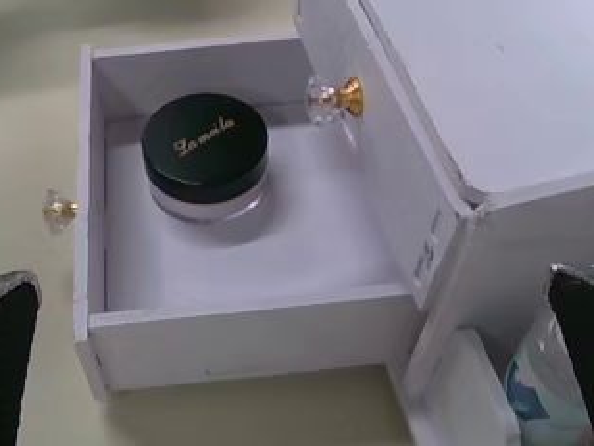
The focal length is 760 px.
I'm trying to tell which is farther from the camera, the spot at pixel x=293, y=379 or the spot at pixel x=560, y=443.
spot at pixel x=293, y=379
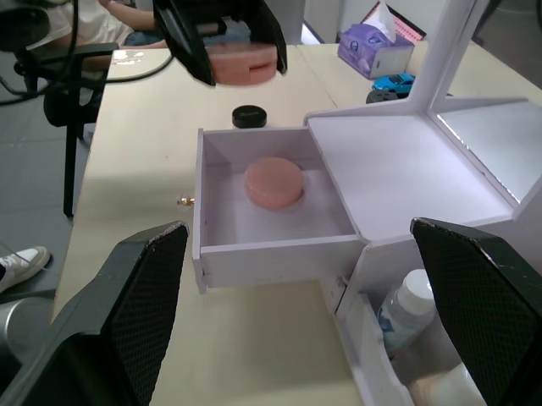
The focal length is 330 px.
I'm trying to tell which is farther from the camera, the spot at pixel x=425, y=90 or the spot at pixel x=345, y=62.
spot at pixel x=345, y=62
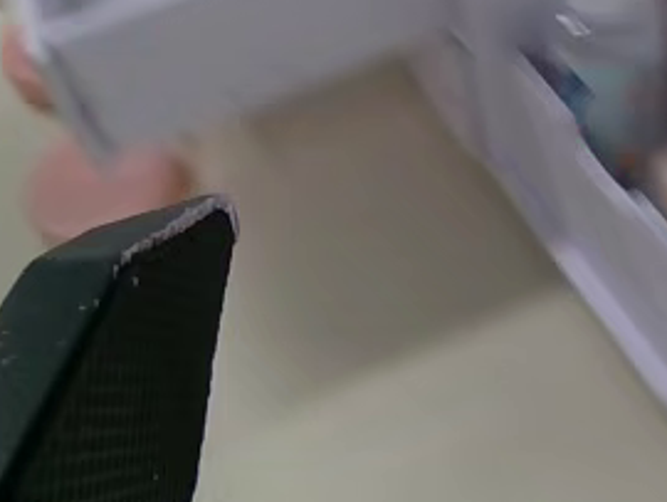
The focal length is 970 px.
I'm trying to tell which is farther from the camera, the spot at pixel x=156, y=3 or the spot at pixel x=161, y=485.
spot at pixel x=156, y=3
